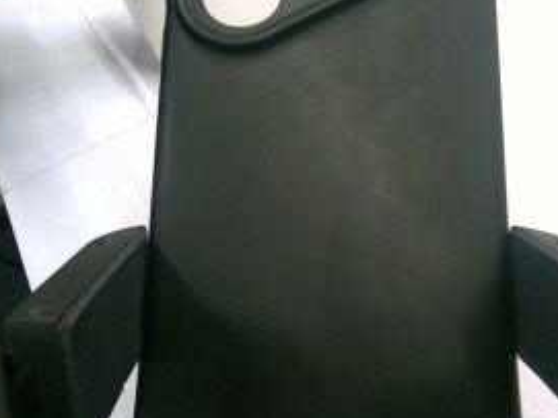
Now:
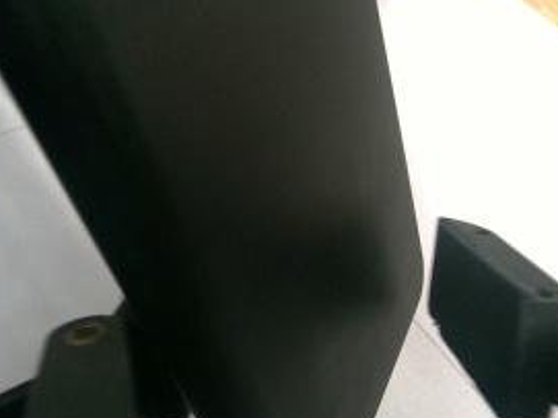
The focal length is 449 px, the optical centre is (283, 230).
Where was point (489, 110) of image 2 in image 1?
[553, 44]
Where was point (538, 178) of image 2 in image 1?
out of view
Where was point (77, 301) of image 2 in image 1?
hidden
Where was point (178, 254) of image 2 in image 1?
on the gripper
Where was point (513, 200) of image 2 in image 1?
out of view
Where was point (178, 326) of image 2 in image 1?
on the gripper
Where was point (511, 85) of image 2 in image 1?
out of view
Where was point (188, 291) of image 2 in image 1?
on the gripper
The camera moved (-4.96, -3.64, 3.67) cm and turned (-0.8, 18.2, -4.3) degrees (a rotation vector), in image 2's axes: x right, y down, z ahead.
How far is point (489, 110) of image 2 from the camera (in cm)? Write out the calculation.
In image 1: (553, 44)
Lens distortion: small
With the camera's turn undone = (553, 44) rotated by (0.8, -18.2, 4.3) degrees = (397, 74)
Disparity in x = 397 − 489 = -92 px
Pixels from centre = 397 − 283 = 114 px
Depth = (focal length × move right − pixels from centre × move ahead) / disparity = (449 × (-4.96) − 114 × 3.67) / (-92) = (-2227.04 − 418.38) / (-92) = -2645.42 / (-92) = 28.8 cm
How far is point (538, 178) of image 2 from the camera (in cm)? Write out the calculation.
In image 1: out of view, so can't triangulate
Depth ≈ 27.0 cm
